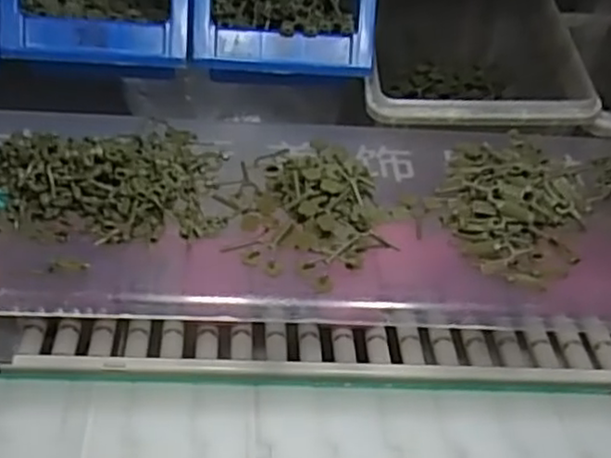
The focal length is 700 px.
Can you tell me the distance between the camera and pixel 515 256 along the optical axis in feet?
1.294

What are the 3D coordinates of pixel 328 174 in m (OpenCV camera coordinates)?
(0.013, -0.031, 0.414)

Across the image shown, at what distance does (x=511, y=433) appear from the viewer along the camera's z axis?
42.6 centimetres

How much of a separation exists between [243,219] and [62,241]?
0.329 ft

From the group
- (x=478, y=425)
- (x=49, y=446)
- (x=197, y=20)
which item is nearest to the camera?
(x=49, y=446)

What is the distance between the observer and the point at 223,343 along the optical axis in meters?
0.468

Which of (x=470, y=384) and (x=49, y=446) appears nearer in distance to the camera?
(x=49, y=446)

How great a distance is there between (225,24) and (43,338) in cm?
25.0

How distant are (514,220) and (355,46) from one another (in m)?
0.166

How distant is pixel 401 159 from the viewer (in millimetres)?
468

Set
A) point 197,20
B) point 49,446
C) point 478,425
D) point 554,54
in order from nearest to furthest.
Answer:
point 49,446 → point 478,425 → point 197,20 → point 554,54

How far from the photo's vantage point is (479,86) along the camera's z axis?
2.128ft

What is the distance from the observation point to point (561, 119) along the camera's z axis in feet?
1.595

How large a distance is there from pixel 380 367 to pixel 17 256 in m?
0.239

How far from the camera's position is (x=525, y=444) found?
421mm

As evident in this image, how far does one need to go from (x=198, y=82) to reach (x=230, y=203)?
17.2 centimetres

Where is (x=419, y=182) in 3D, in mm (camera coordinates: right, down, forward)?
(72, -29, 453)

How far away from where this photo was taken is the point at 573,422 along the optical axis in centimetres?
43.6

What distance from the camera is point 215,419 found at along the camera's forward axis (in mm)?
408

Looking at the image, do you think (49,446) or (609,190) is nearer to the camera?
(49,446)

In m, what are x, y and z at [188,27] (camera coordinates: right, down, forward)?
(-0.079, -0.134, 0.472)

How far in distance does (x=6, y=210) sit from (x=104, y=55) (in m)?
0.140

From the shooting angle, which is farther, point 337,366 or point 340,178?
point 337,366
